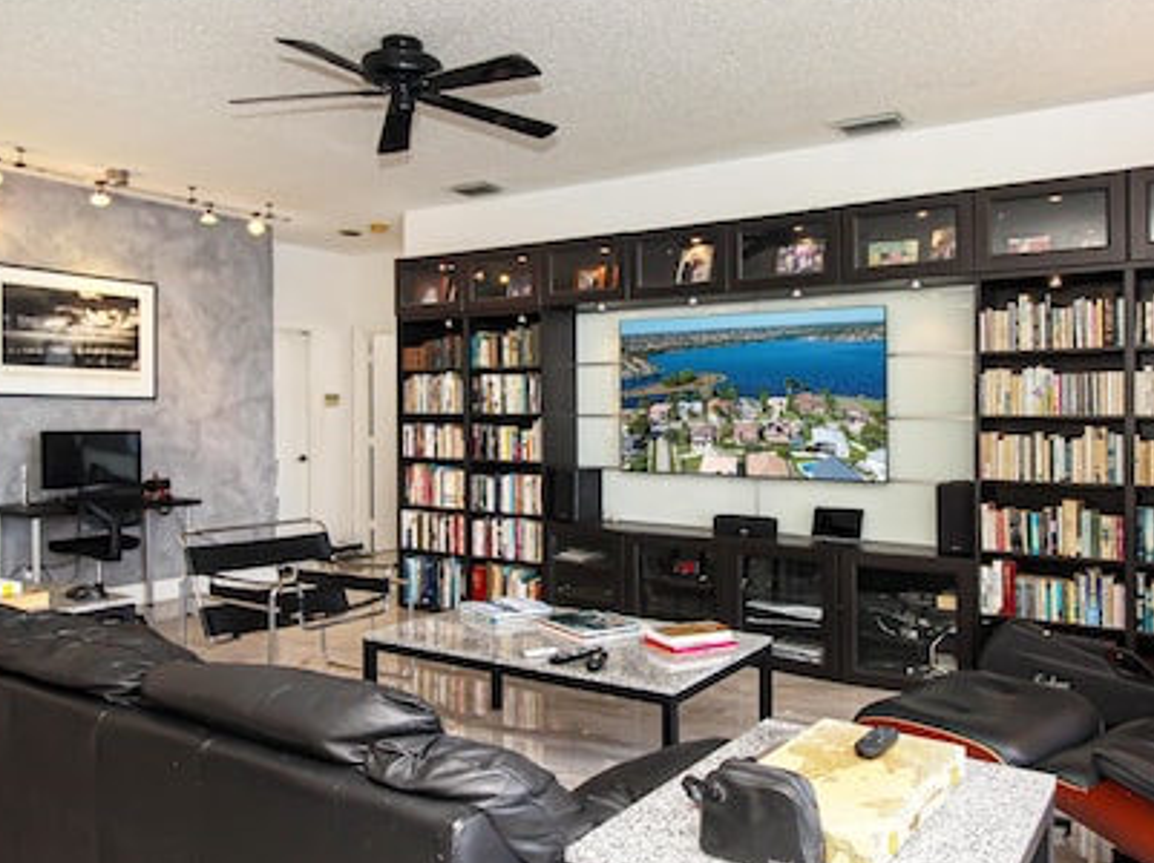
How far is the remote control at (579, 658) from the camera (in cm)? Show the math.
Edge pixels: (548, 662), (608, 657)
Physical size across the line of sight ≈ 21.2 cm
Size in pixels = √((608 − 548)² + (662 − 657)²) = 60 px
Focal length ≈ 940 px
Depth = focal length × physical size ÷ size in pixels = 940 × 21.2 ÷ 60 = 332.1 cm
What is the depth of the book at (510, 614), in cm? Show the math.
Edge pixels: (457, 612), (551, 612)
Physical size across the line of sight ≈ 38.3 cm
Size in pixels = 551 − 457 = 94 px
Depth = focal length × physical size ÷ size in pixels = 940 × 38.3 ÷ 94 = 383.0 cm
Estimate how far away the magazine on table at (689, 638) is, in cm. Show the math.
Edge pixels: (641, 640), (736, 636)
Physical size across the line of sight ≈ 34.4 cm
Size in pixels = √((736 − 641)² + (640 − 636)²) = 95 px
Depth = focal length × physical size ÷ size in pixels = 940 × 34.4 ÷ 95 = 340.4 cm
